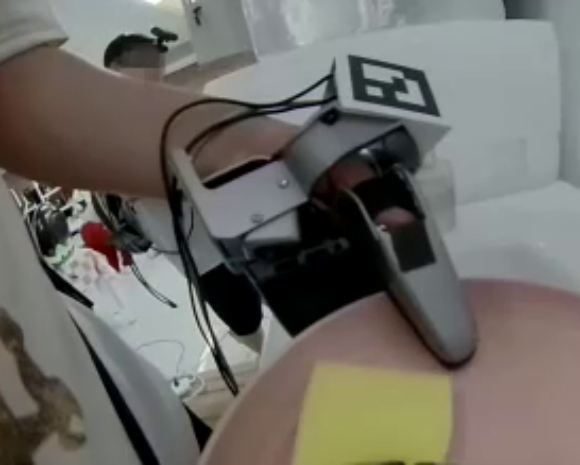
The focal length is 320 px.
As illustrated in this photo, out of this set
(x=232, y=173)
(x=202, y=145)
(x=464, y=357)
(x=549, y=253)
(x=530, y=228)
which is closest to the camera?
(x=464, y=357)

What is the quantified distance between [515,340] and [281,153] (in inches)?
6.27

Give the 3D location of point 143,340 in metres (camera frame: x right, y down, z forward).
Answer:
(-1.156, 0.767, 2.436)

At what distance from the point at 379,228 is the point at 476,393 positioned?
98 mm

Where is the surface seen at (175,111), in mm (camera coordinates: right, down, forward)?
(-74, -76, 213)

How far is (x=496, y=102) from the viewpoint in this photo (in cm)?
36.4

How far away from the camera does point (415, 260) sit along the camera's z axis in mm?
143

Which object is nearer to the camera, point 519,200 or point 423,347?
point 423,347

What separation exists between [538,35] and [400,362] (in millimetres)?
460

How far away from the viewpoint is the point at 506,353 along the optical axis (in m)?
0.13

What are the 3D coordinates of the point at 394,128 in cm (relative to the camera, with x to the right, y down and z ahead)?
(4.9, -5.4, 15.8)

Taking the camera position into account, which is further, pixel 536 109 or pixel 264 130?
pixel 536 109

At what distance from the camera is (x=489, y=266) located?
30.1 cm

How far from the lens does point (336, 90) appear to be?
17.3cm

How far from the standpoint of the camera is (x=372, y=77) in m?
0.18

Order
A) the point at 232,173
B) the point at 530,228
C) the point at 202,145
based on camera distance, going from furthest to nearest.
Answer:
the point at 530,228 > the point at 202,145 > the point at 232,173

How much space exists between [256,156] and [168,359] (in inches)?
88.84

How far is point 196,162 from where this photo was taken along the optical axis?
20.5cm

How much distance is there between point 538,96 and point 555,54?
65mm

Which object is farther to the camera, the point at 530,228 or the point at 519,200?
the point at 519,200

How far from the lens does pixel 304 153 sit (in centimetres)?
15.9

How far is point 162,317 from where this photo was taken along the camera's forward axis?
100.49 inches

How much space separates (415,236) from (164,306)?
2.75 m
